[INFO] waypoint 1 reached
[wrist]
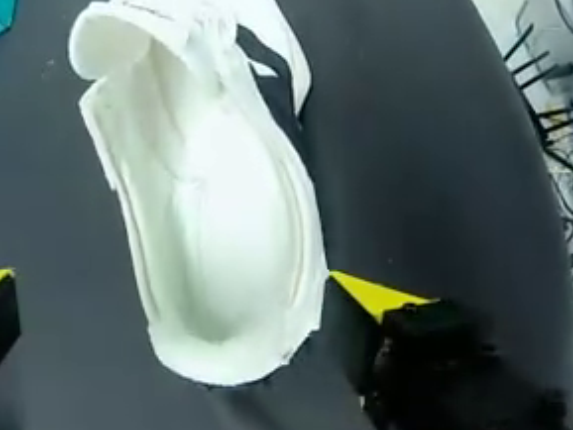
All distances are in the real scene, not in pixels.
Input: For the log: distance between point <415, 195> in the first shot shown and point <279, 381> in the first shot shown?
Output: 5 inches
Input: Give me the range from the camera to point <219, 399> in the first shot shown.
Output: 10 inches
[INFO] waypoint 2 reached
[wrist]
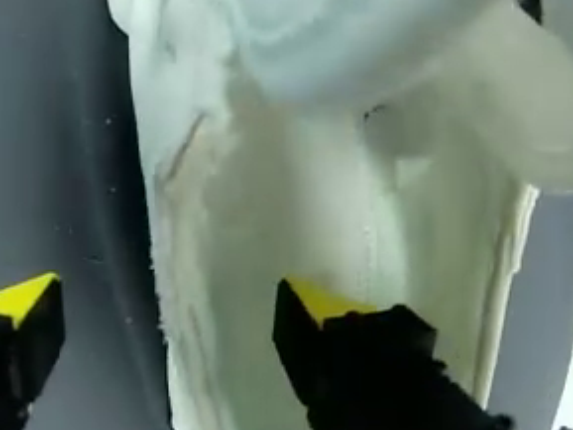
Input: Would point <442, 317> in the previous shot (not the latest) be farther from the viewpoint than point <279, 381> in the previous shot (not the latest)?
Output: no
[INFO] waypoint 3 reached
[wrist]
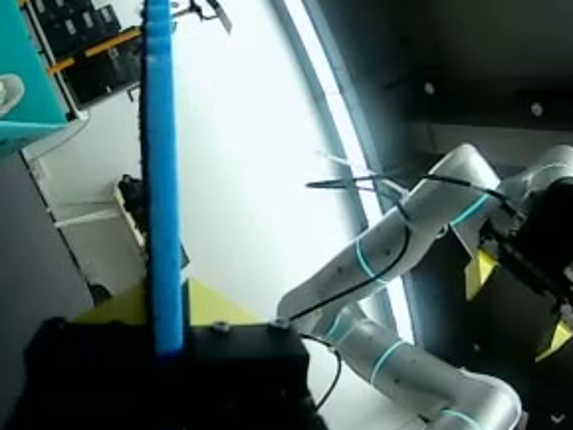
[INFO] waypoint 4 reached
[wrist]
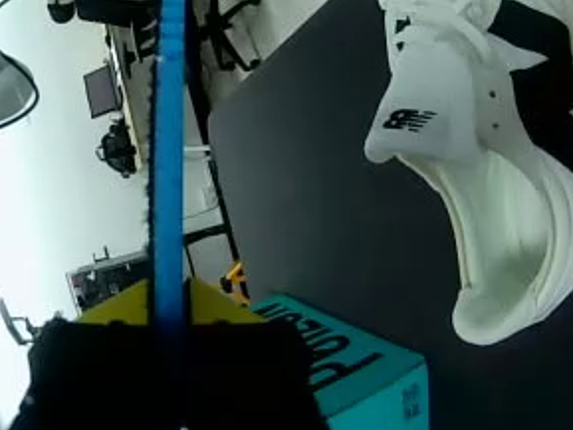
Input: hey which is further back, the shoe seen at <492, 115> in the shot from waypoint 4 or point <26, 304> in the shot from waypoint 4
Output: point <26, 304> in the shot from waypoint 4
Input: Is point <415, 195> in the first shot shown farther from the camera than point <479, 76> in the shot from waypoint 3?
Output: no
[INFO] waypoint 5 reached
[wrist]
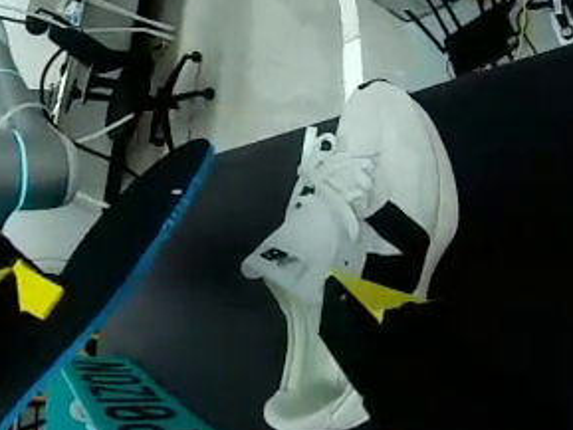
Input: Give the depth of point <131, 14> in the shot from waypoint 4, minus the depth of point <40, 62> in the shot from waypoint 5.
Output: -30 inches
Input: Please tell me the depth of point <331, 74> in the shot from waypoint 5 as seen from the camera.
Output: 62 inches
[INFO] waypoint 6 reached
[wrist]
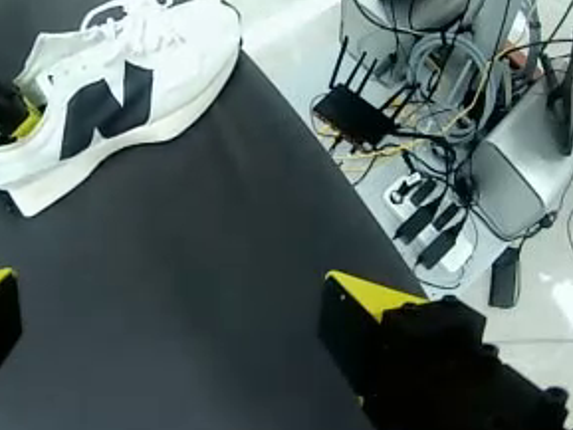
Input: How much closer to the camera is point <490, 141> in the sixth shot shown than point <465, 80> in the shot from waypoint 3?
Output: 83 inches
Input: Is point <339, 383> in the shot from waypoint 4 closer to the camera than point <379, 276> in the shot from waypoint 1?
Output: no
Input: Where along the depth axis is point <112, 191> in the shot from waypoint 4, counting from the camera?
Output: 118 inches
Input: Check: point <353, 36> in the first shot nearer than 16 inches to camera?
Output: yes
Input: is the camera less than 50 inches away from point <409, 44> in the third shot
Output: no
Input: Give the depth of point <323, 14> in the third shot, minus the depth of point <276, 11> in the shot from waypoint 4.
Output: 46 inches
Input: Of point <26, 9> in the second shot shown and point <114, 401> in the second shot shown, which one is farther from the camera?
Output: point <114, 401> in the second shot shown
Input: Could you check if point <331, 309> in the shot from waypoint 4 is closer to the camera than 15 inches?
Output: no
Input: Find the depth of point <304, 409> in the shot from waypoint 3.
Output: 3 inches
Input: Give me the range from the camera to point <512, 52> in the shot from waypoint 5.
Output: 34 inches
